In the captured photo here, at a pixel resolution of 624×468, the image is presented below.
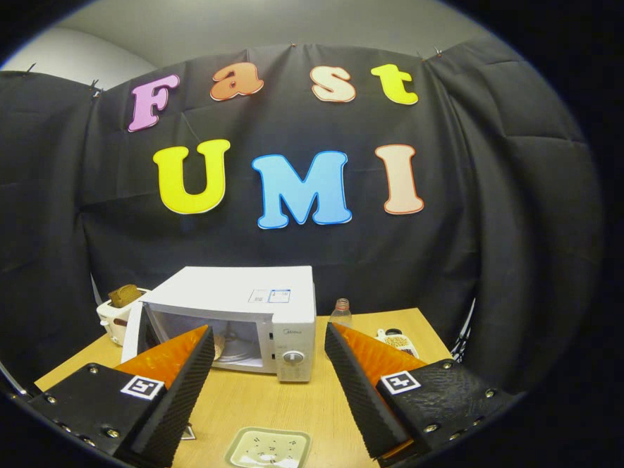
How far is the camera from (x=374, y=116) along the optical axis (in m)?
0.772

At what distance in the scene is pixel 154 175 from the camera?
0.725 m

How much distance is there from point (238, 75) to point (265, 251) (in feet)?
2.866

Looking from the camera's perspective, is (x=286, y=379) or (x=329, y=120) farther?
(x=329, y=120)

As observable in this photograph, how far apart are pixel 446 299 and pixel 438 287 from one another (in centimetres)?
8.4

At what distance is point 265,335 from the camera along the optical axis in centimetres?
42.2

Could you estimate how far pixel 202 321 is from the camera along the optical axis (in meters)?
0.468

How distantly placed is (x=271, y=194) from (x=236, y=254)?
287 mm

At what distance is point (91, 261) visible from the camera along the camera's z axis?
69.6cm

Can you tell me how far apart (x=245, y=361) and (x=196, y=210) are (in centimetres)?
63.0

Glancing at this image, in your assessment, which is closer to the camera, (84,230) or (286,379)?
(286,379)

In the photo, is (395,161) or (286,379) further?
(395,161)

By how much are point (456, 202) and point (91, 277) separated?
170.6 centimetres

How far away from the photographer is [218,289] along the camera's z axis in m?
0.490

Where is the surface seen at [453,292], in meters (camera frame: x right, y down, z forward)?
(0.631, 0.277, 0.810)

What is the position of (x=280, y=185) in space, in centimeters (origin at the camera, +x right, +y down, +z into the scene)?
(-10.7, -20.0, 78.6)

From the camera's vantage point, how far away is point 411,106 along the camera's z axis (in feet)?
2.522

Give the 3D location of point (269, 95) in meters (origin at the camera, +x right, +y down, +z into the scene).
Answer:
(-0.136, -0.630, 0.734)

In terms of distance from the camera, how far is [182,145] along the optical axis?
2.384ft

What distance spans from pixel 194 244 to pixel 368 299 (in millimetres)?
737

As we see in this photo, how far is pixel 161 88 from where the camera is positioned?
0.654 metres
